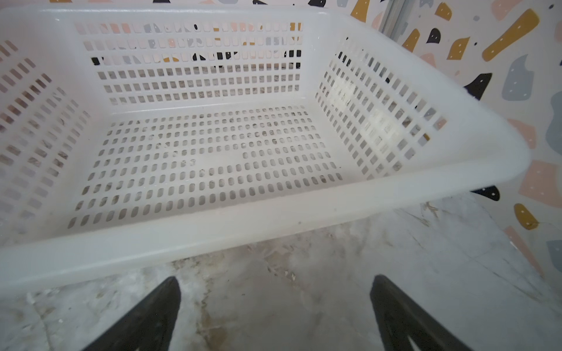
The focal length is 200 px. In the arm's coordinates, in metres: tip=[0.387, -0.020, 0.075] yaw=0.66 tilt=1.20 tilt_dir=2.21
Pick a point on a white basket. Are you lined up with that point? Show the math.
White basket: at (168, 156)
Going straight down, the gripper lands at: (272, 311)
Offset right in the picture ≈ -0.117 m
Offset up in the picture ≈ 0.129 m
Picture right, in the arm's axes = (cos(yaw), sin(yaw)) = (cos(0.66), sin(0.66)) = (0.790, 0.613)
Picture up, in the arm's axes = (-sin(yaw), cos(yaw)) = (-0.613, 0.790)
Move = offset right × picture right + offset up × picture up = -0.117 × (0.790, 0.613) + 0.129 × (-0.613, 0.790) = (-0.172, 0.030) m
New position = tip + move = (0.387, -0.020) + (-0.172, 0.030) = (0.215, 0.010) m
Distance to move = √((-0.172)² + 0.030²) = 0.175 m
Lined up (within 0.02 m)? 0.175 ≥ 0.02, so no
